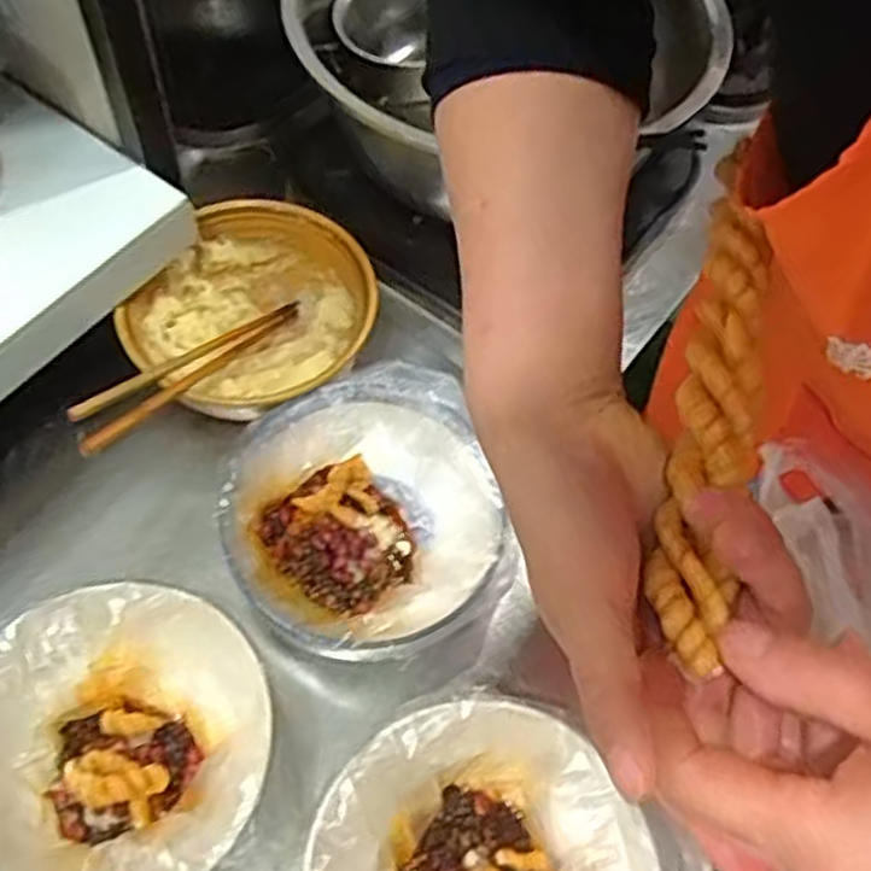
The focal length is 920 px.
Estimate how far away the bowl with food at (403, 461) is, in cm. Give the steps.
Opposite edges: (314, 392), (409, 654)
True span: about 18.1 cm
Apparent span = sqrt((409 - 314)^2 + (654 - 392)^2) = 279 px
Distance = focal length * true span / apparent span = 920 * 18.1 / 279 = 59.7 cm
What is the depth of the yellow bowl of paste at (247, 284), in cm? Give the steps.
Opposite edges: (332, 220), (181, 403)
True span: about 17.4 cm
Apparent span = sqrt((332 - 181)^2 + (403 - 220)^2) = 237 px
Distance = focal length * true span / apparent span = 920 * 17.4 / 237 = 67.5 cm
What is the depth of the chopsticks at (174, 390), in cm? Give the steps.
Opposite edges: (72, 420), (299, 307)
True span: about 17.4 cm
Apparent span = sqrt((299 - 72)^2 + (420 - 307)^2) = 254 px
Distance = focal length * true span / apparent span = 920 * 17.4 / 254 = 63.0 cm
